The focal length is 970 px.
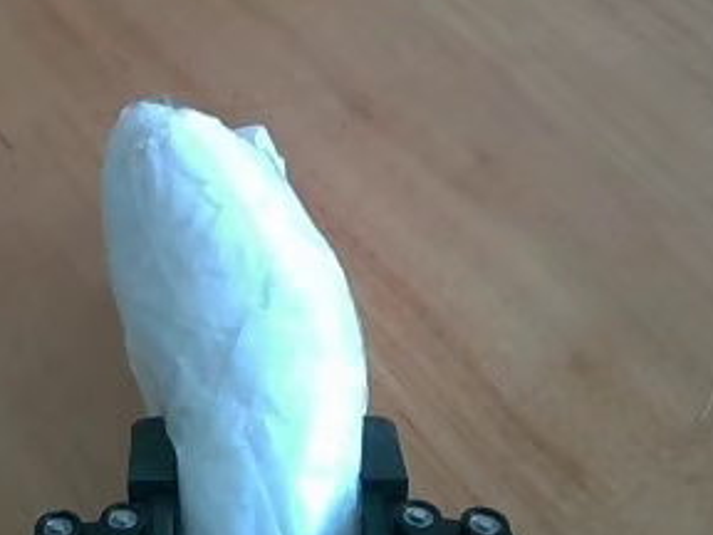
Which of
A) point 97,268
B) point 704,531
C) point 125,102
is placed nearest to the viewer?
point 704,531

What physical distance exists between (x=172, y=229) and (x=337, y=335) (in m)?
0.036

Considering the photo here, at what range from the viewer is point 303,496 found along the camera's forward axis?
0.508 feet

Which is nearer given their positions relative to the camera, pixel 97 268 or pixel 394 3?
pixel 97 268

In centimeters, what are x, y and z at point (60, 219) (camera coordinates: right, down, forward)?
(-7.4, -1.2, 23.6)

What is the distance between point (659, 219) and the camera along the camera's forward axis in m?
0.229

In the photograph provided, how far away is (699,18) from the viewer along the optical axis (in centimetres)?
25.2

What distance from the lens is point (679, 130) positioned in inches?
9.38

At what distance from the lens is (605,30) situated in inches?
9.91

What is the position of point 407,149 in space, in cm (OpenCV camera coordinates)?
(1.2, -2.9, 24.0)

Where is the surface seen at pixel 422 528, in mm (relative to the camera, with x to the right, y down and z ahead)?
(9, 37, 145)

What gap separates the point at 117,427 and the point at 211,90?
9.1cm

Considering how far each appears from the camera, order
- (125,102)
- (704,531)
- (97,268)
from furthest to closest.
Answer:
(125,102)
(97,268)
(704,531)

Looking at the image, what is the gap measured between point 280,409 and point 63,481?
7.4cm

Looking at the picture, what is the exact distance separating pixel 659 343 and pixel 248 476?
102 mm

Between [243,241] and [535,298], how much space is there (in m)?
0.077

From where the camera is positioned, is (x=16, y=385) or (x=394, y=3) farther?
(x=394, y=3)

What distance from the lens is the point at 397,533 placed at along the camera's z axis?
0.148 m

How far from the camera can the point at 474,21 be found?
0.255 metres

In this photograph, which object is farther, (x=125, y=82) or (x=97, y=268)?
(x=125, y=82)

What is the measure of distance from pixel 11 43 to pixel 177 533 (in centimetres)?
16.4

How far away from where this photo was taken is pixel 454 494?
205 mm

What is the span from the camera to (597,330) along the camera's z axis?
0.219m
